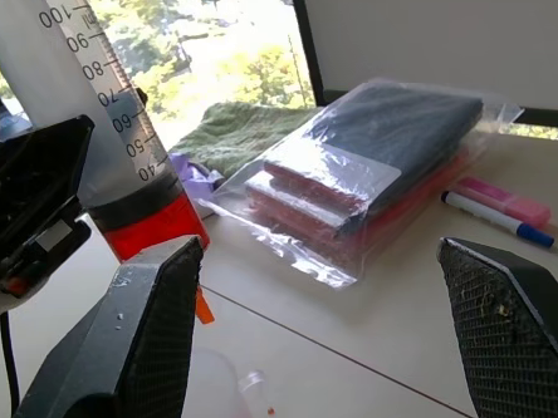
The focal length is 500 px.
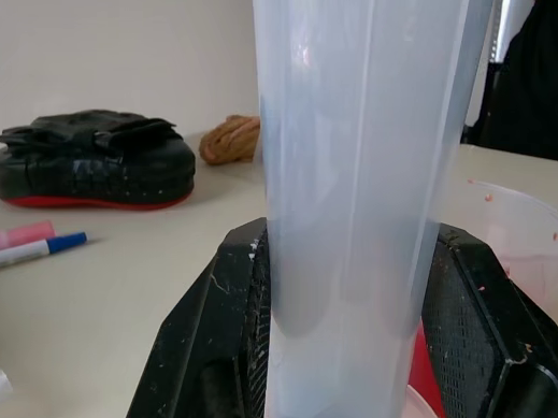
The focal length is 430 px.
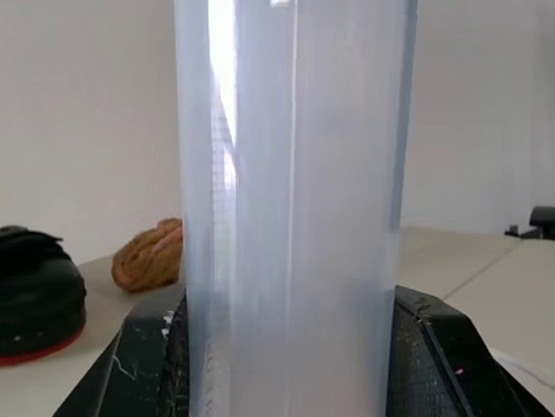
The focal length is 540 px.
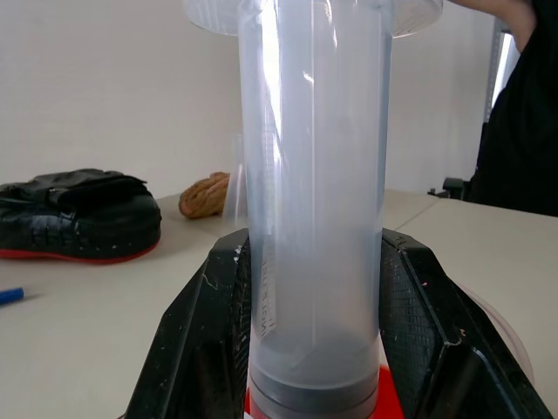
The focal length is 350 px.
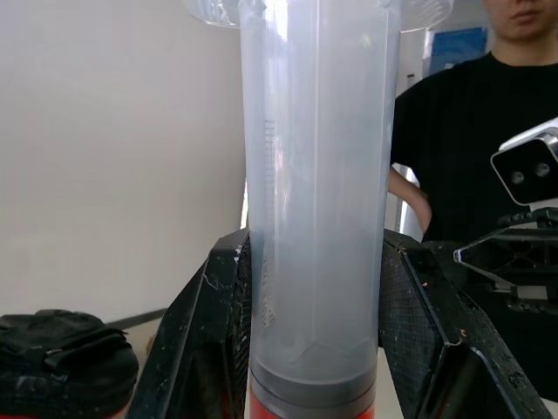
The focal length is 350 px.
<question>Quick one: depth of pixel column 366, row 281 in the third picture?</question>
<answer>around 0.084 meters</answer>
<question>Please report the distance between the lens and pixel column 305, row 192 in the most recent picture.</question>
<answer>around 0.078 meters</answer>
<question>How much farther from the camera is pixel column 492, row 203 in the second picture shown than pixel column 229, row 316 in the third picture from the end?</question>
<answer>0.173 meters</answer>
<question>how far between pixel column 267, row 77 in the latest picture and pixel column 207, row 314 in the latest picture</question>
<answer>around 0.052 meters</answer>
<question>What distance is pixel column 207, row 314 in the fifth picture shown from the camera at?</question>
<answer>around 0.063 meters</answer>
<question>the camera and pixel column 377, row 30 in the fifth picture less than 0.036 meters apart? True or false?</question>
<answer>false</answer>
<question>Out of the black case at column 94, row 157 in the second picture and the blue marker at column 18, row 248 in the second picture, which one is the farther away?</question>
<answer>the black case</answer>
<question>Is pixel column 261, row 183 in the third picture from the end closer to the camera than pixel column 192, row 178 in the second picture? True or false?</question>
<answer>true</answer>
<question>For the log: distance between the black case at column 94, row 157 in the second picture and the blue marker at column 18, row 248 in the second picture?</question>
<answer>around 0.115 meters</answer>
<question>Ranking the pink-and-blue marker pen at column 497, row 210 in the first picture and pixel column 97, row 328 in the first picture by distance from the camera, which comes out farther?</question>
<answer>the pink-and-blue marker pen at column 497, row 210 in the first picture</answer>
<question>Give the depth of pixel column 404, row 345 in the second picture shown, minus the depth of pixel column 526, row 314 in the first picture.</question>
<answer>0.020 meters</answer>
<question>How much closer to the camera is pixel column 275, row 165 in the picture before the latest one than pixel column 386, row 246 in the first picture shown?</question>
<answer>0.414 meters</answer>
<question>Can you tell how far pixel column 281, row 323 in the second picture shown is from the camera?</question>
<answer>around 0.091 meters</answer>
